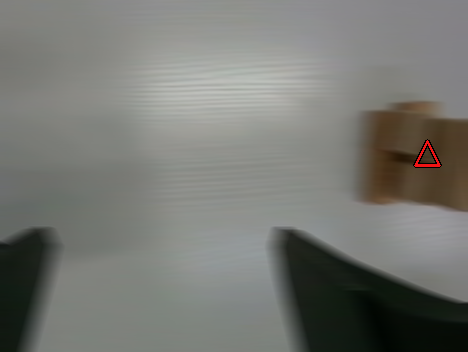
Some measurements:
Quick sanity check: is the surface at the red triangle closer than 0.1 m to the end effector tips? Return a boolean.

false

